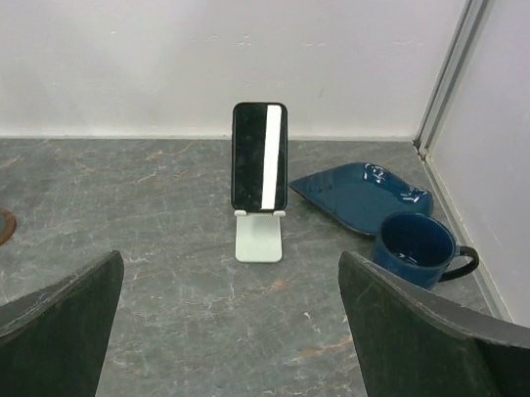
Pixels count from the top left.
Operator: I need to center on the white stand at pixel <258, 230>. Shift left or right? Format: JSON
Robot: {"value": "right"}
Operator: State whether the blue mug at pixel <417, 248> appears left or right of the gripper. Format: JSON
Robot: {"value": "right"}
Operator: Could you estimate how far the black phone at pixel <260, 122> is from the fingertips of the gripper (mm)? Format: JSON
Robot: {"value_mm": 392}
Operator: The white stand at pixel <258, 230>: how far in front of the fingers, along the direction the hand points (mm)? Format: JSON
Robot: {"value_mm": 263}
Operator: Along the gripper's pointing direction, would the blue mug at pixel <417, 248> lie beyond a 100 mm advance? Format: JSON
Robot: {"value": true}
